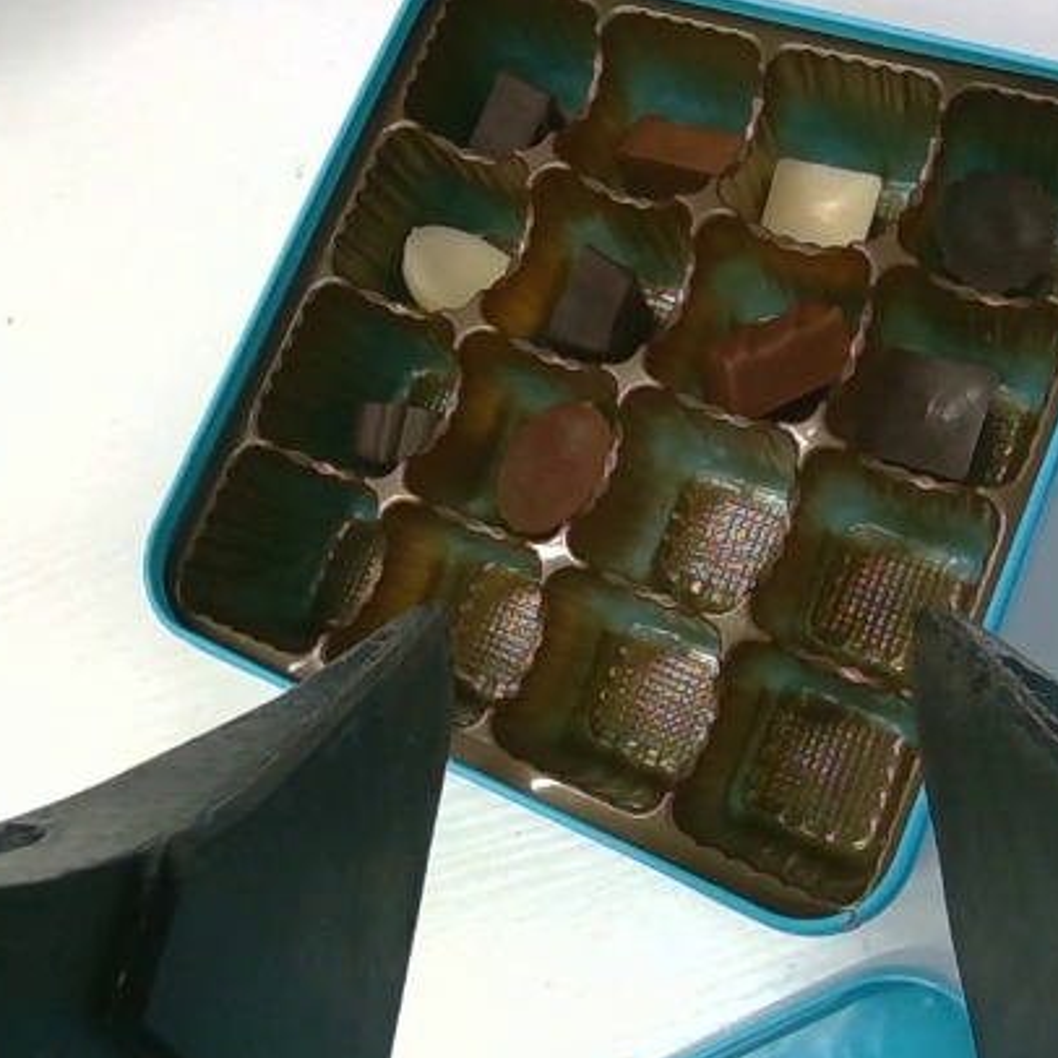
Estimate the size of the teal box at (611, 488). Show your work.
True span ≈ 18.1 cm
Endpoints: (498, 791), (792, 8)
Apparent span = √((792 − 498)² + (791 − 8)²) = 836 px
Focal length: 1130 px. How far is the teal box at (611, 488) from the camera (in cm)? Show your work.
Distance from the camera = focal length × true span ÷ apparent span = 1130 × 18.1 ÷ 836 = 24.5 cm
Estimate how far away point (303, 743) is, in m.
0.10
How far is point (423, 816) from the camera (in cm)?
13.1
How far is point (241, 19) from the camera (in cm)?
36.2
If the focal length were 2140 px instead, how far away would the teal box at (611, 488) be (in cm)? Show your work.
Distance from the camera = focal length × true span ÷ apparent span = 2140 × 18.1 ÷ 836 = 46.3 cm
